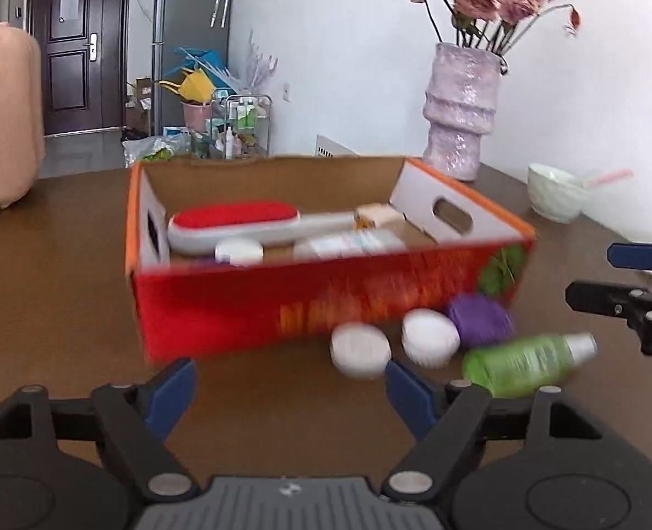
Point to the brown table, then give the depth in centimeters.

(x=20, y=292), 28 cm

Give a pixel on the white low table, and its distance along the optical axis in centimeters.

No white low table in view.

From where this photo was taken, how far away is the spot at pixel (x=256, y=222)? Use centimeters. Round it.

38 cm.

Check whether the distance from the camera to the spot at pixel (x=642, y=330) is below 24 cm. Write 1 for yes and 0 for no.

1

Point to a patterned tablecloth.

Not found.

